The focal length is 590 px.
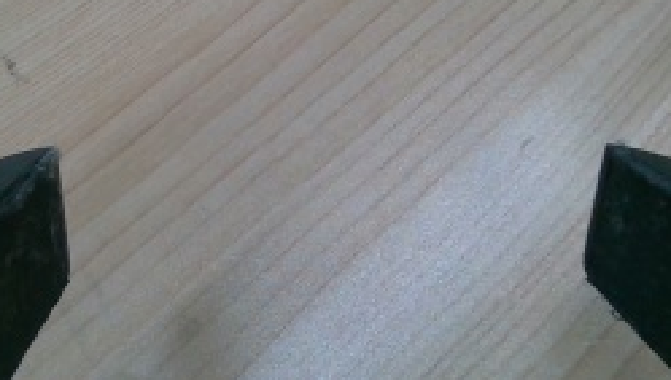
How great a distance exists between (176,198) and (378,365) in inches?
2.35

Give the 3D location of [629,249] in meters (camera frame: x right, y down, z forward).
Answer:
(0.039, 0.008, 0.085)

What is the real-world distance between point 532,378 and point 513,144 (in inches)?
1.99

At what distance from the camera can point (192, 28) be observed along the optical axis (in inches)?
6.41

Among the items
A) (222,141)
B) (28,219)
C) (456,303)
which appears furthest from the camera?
(222,141)

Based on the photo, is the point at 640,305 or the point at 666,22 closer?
the point at 640,305

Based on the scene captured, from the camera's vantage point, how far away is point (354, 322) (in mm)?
124

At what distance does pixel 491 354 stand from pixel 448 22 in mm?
83

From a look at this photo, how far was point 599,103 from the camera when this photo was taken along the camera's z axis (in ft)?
0.464

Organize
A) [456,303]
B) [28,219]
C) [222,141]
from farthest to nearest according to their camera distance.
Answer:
1. [222,141]
2. [456,303]
3. [28,219]

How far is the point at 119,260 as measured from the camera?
134 millimetres

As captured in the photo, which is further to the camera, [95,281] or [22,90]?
[22,90]

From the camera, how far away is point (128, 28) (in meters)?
0.165

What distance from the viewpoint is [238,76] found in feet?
0.503

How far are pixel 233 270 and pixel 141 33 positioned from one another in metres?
0.080

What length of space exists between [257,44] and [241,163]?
0.037m

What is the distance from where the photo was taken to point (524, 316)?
12.3 cm

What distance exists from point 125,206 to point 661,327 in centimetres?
11.0

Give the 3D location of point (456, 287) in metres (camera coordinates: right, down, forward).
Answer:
(0.024, 0.020, 0.126)

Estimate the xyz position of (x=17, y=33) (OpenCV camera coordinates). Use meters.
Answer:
(-0.100, -0.049, 0.168)

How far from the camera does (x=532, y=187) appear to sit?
13.4 centimetres

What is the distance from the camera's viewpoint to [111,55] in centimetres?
16.1

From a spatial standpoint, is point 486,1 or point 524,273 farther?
point 486,1
